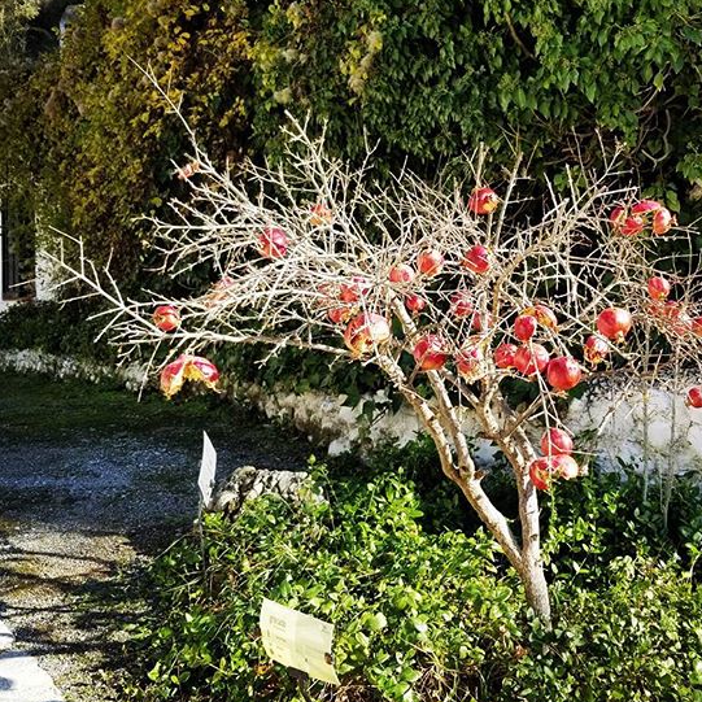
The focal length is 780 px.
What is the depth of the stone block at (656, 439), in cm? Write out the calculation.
Edge pixels: (636, 438), (686, 438)
Physical size ~ 16.8 cm
Size in the image = 686 - 636 = 50 px
Distance = focal length * physical size / size in the image = 780 * 16.8 / 50 = 262.1 cm
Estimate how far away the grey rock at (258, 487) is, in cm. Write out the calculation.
Edge pixels: (211, 498), (311, 480)
Physical size ~ 34.3 cm
Size in the image = sqrt((311 - 211)**2 + (498 - 480)**2) = 102 px
Distance = focal length * physical size / size in the image = 780 * 34.3 / 102 = 262.3 cm
